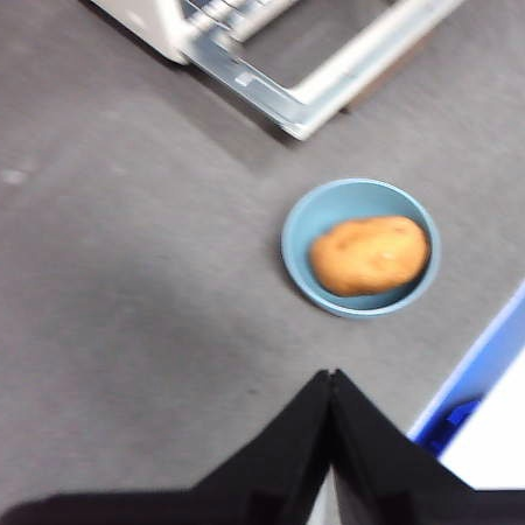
If the gripper moved sideways into the blue strip near x=513, y=334, which side of the gripper, right or left, would lead into the contact, as the camera sees it? -> right
If someone blew on the blue strip near x=513, y=334 from the side facing away from the middle of the photo, which way would it drift in the image, left or right? -> left
